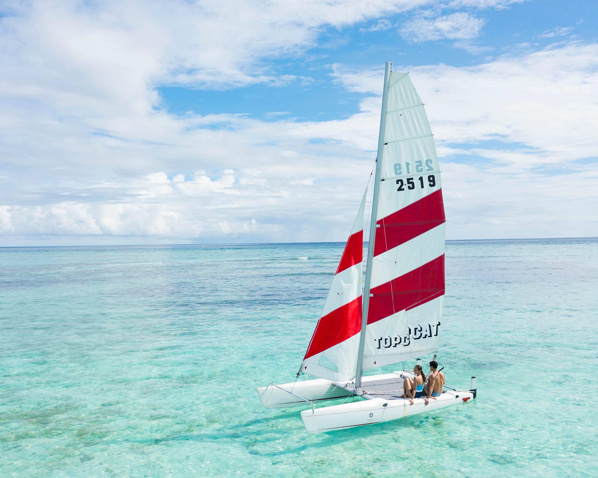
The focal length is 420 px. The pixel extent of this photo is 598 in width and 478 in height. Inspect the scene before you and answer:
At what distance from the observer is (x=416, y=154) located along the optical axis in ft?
32.4

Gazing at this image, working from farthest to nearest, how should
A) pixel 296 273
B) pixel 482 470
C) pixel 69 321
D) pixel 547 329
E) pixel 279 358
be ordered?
pixel 296 273, pixel 69 321, pixel 547 329, pixel 279 358, pixel 482 470

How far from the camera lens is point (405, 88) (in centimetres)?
960

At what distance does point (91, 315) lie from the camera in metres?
27.7

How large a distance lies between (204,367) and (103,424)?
207 inches

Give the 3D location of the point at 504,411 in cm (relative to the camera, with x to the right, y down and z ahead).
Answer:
(591, 495, 1206)

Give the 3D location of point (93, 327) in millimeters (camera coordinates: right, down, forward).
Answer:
(-11806, 5083, 24188)

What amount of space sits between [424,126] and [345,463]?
7.86m

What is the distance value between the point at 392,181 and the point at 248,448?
7.33 metres

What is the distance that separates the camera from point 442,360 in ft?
56.0

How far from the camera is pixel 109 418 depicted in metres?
11.9

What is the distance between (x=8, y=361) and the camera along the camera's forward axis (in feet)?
57.6

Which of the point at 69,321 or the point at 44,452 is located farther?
the point at 69,321

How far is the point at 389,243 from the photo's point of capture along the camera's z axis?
10195 millimetres

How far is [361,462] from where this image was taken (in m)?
9.41

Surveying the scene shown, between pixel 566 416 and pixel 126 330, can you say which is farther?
pixel 126 330

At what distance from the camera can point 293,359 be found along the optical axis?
1742cm

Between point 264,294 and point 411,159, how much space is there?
27.6m

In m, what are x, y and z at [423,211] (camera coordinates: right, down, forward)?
(3.04, -0.67, 10.24)

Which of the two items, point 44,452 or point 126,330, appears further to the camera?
point 126,330

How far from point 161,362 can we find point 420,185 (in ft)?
42.0

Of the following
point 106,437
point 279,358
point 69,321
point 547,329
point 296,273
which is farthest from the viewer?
point 296,273

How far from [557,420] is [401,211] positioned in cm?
736
